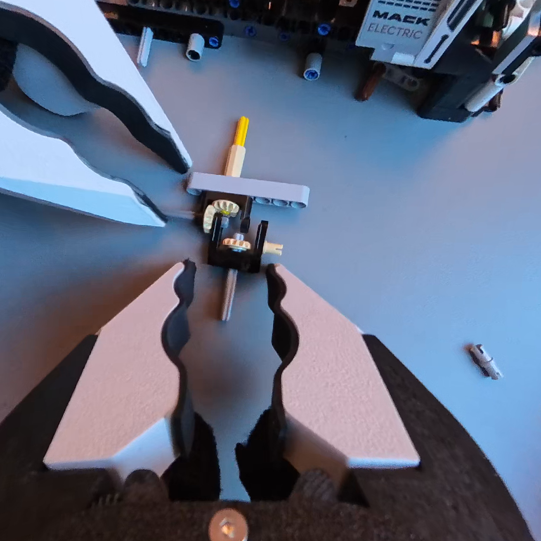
Query: What is the depth value of the surface at <372, 471> in cm? Answer in JSON.
Result: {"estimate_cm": 6}
Query: quick q: the surface at <10, 202> farther from cam than the surface at <134, 539>? Answer in JSON.
Result: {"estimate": true}
Query: Need to know if the surface at <132, 428> is further from the camera than the surface at <191, 126>. Answer in JSON.
Result: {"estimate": false}
Query: Depth to the surface at <46, 481>, please. Answer in cm. Answer in JSON.
Result: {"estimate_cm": 5}
Query: Please report the distance between the lens and the surface at <127, 362>. Answer in cm. Answer in JSON.
Result: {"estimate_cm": 8}
